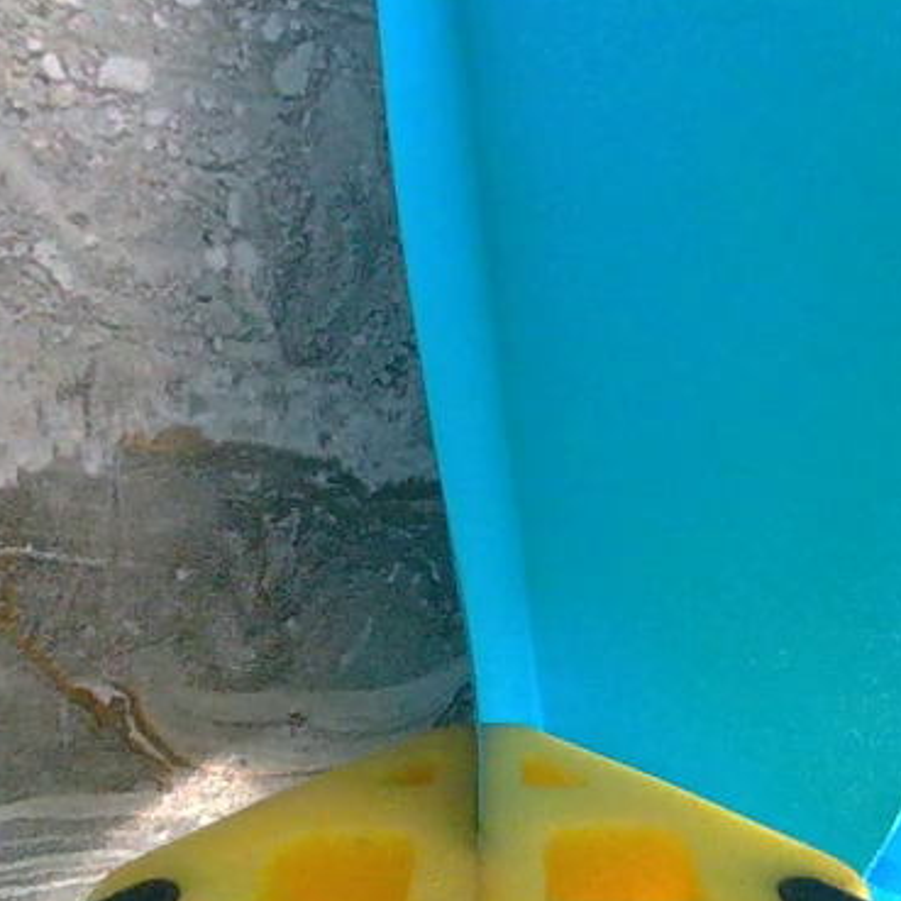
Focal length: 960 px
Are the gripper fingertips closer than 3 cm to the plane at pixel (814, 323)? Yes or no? no
